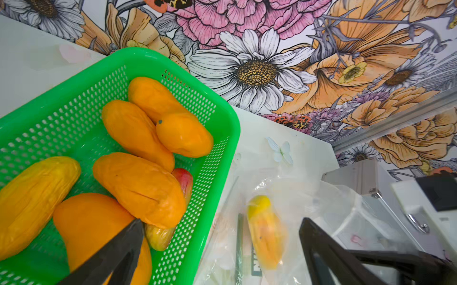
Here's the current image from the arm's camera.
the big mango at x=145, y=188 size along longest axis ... 13.9 cm
